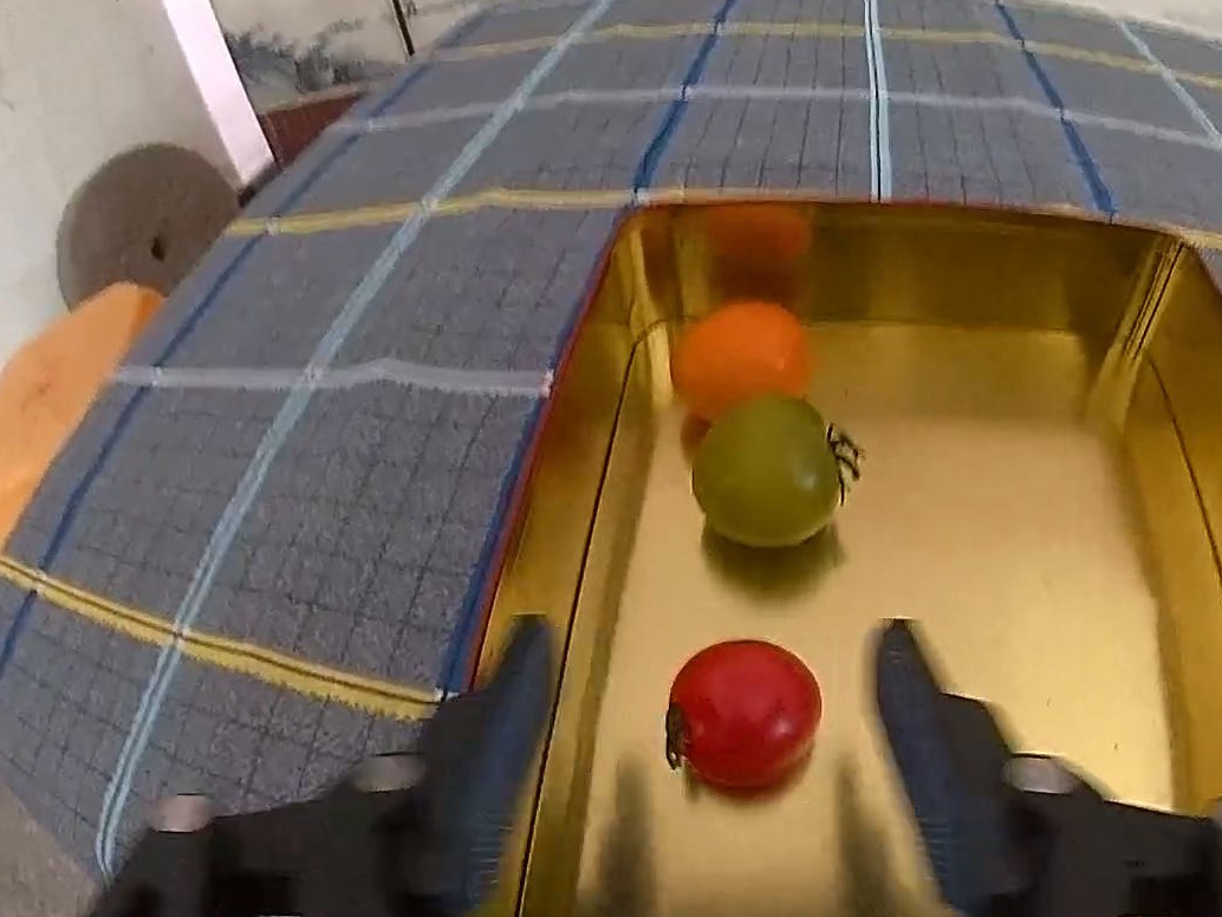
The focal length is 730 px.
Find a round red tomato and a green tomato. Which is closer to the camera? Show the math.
Round red tomato: pixel (742, 702), depth ≈ 13.3 cm
Green tomato: pixel (768, 467), depth ≈ 16.4 cm
Compare the depths: 13.3 < 16.4
Answer: round red tomato
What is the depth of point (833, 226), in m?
0.20
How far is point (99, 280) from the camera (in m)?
0.99
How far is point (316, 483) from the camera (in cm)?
21.0
